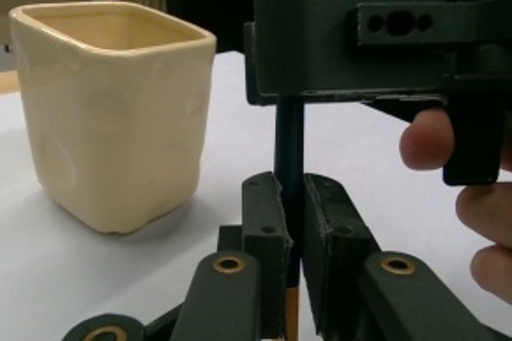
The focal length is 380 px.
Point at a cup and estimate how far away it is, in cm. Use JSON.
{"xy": [113, 59], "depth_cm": 16.3}
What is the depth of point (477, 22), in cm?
8.3
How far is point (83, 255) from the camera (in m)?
0.218
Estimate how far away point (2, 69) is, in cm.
202.3
